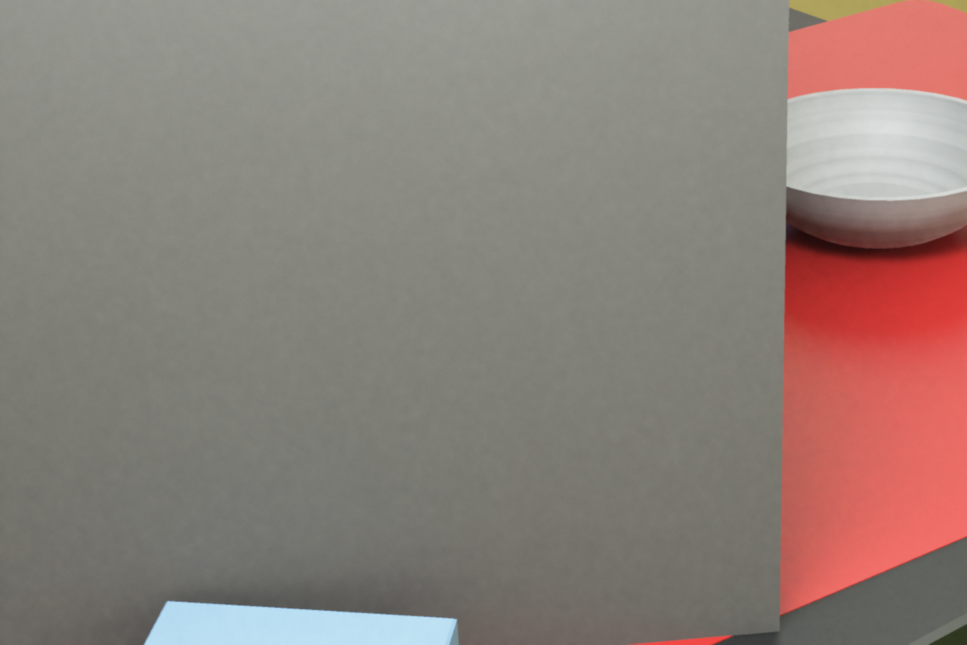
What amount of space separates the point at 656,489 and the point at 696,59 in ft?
0.436

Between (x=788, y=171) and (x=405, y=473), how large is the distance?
364mm

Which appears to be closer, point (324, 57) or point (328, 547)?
point (324, 57)

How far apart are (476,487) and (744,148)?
0.127 m

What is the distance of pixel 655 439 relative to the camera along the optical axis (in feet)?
1.985

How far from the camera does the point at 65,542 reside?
1.988 ft

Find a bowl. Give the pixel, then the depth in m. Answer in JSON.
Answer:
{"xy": [876, 164], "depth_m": 0.924}

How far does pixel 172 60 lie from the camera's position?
54.1 cm

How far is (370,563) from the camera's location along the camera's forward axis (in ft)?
2.025

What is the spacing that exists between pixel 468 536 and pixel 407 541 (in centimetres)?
1.8

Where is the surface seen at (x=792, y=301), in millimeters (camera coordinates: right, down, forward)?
(123, -8, 833)

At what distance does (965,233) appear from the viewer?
88.0cm

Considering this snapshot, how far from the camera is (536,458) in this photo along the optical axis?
23.82 inches

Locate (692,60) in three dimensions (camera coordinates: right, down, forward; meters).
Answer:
(0.055, -0.069, 0.552)

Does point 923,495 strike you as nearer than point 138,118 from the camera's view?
No

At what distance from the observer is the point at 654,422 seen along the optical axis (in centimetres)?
60.2

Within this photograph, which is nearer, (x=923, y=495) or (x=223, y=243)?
(x=223, y=243)

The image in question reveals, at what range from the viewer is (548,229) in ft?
1.876
